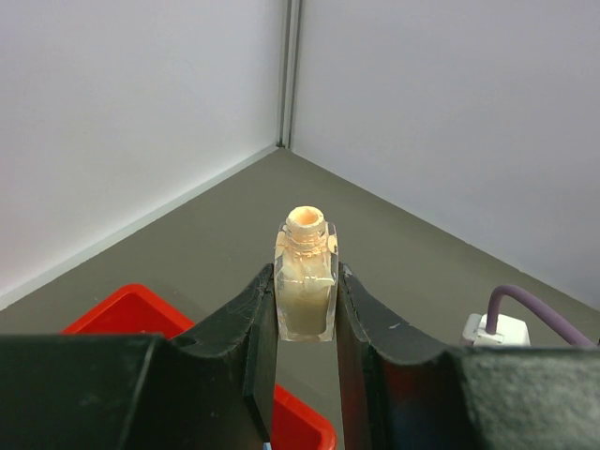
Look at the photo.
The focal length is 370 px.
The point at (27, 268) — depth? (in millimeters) 500 millimeters from the camera.
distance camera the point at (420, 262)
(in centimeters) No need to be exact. The point at (420, 262) sits about 61 centimeters away.
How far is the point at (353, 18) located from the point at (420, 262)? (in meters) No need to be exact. approx 0.43 meters
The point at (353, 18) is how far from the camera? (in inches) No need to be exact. The camera is 24 inches from the point at (353, 18).
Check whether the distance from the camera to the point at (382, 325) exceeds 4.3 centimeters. yes
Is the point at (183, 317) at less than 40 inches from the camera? yes
